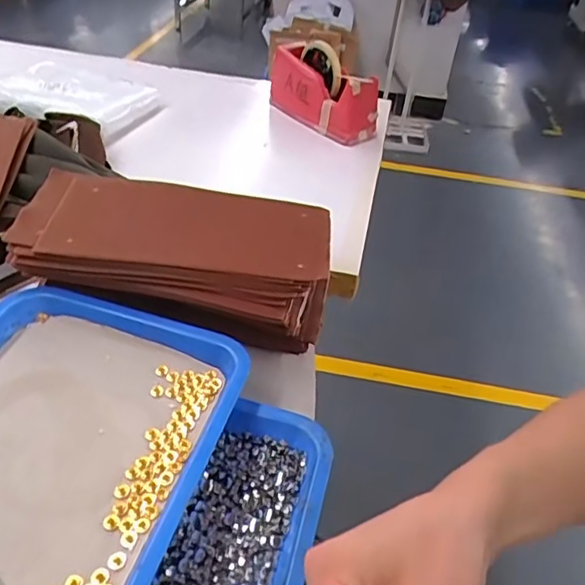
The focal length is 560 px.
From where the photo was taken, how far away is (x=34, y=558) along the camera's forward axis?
34.8cm

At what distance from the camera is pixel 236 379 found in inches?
17.29

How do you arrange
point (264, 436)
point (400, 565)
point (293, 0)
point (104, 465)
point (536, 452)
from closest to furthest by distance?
1. point (400, 565)
2. point (536, 452)
3. point (104, 465)
4. point (264, 436)
5. point (293, 0)

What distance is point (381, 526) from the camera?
0.936ft

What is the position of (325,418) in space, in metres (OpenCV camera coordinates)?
(0.083, 0.318, 1.418)

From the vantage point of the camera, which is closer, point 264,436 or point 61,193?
point 264,436

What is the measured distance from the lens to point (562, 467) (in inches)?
13.31

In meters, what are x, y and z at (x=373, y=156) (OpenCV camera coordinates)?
(0.125, -0.210, 0.875)

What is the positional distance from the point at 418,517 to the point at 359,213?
81.0cm

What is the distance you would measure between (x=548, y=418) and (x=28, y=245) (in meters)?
0.426

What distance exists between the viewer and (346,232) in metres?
1.115

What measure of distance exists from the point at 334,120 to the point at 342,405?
799mm

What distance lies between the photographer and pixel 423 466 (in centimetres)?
142.8

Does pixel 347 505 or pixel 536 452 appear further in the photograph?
pixel 347 505

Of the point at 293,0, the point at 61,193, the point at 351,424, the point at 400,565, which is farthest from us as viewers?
the point at 293,0

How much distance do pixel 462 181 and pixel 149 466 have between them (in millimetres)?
2075

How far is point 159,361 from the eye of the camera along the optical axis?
476 millimetres

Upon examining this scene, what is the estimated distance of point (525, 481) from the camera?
305 mm

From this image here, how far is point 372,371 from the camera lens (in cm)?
143.9

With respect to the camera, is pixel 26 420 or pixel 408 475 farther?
pixel 408 475

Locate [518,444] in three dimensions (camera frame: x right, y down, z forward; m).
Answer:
(0.133, 0.089, 0.331)

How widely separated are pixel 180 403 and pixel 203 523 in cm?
9.2

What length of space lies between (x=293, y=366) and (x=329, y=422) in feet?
3.059
